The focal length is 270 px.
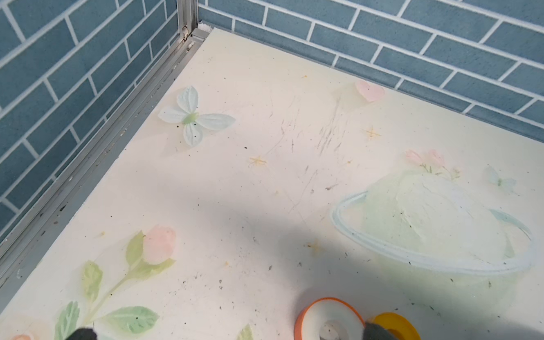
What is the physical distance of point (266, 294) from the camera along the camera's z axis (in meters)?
0.316

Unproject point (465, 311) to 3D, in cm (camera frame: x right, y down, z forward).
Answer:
(22.1, 15.4, 36.1)

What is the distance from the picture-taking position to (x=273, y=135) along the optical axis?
0.436 meters

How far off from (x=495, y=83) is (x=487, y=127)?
68mm

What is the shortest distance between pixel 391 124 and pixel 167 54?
1.438 feet

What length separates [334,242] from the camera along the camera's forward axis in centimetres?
36.7

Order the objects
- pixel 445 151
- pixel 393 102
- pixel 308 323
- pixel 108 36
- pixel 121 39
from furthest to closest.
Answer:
1. pixel 393 102
2. pixel 445 151
3. pixel 121 39
4. pixel 108 36
5. pixel 308 323

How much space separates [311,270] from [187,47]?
44.2 cm

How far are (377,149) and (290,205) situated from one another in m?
0.177

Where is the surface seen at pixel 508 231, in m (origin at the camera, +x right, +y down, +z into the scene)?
(0.316, 0.078, 0.436)

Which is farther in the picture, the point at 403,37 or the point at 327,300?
the point at 403,37

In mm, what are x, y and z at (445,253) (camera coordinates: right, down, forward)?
(216, 101, 394)

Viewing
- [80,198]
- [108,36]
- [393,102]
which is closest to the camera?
[80,198]

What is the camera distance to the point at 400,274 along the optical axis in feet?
1.197

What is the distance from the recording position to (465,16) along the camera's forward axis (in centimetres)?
46.7

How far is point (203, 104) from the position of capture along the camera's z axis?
1.436 feet

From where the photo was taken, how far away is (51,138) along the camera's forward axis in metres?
0.335

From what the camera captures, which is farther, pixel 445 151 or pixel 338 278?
pixel 445 151

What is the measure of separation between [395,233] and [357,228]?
51 millimetres

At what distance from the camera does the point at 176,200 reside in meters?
0.346

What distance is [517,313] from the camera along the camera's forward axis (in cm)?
37.5

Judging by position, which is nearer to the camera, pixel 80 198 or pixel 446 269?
pixel 80 198

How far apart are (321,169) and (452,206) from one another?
0.188 metres
